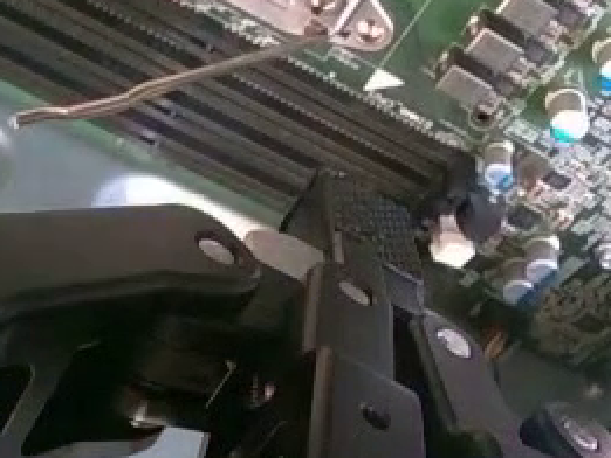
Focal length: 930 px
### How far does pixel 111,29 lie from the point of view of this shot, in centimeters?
Estimated at 19.8 cm.

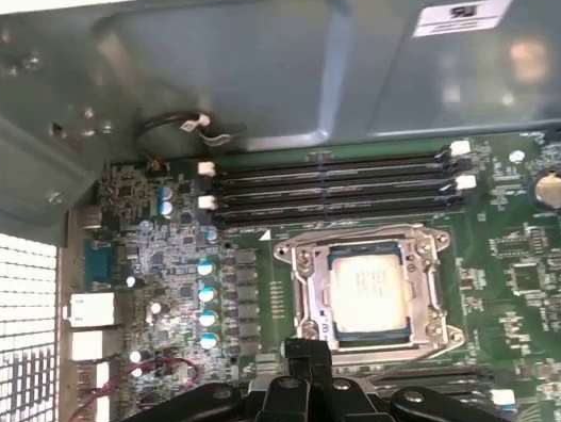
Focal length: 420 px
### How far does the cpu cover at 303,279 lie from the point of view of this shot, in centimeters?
Estimated at 24.0 cm.

